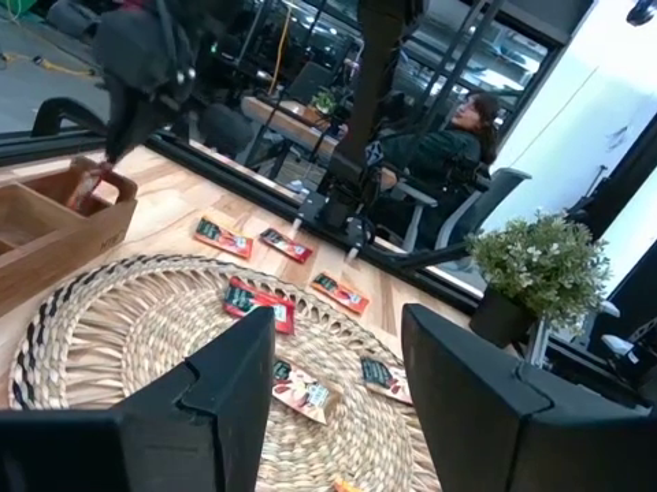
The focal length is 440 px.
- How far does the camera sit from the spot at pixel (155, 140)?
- The spot at pixel (155, 140) sits about 0.749 m away.
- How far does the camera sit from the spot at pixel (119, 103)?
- The spot at pixel (119, 103) sits about 0.365 m away.
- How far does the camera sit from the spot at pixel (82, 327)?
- The spot at pixel (82, 327) sits about 0.313 m away.
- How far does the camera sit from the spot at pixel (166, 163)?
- The spot at pixel (166, 163) sits about 0.713 m away.
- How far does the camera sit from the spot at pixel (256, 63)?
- The spot at pixel (256, 63) sits about 3.743 m away.
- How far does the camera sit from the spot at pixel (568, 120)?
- The spot at pixel (568, 120) sits about 3.698 m away.
